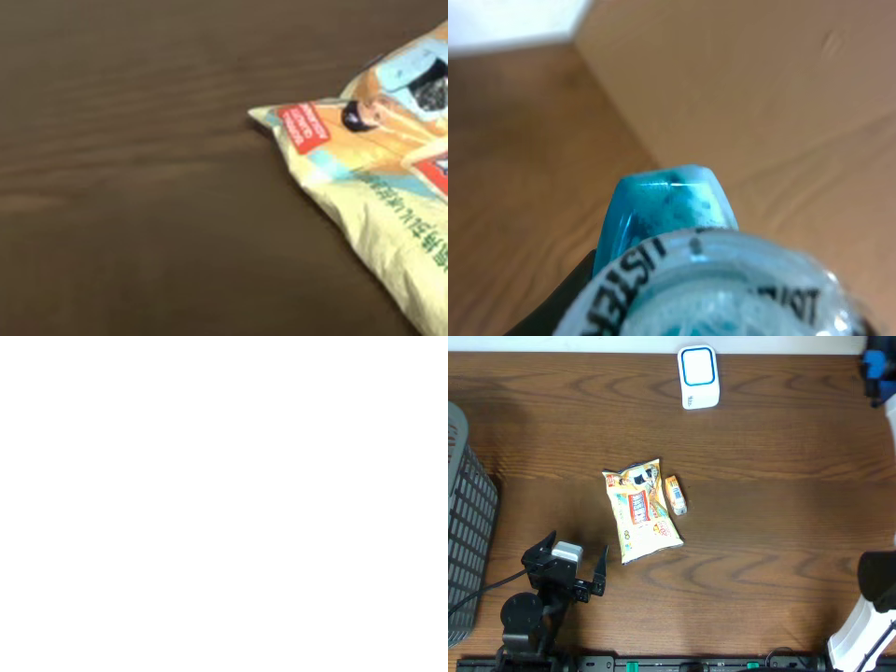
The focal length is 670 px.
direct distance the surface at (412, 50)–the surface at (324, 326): 131 mm
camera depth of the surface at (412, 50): 301 mm
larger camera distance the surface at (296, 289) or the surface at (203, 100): the surface at (203, 100)
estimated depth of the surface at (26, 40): 432 mm
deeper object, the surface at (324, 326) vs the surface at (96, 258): the surface at (96, 258)
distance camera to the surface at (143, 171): 335 mm
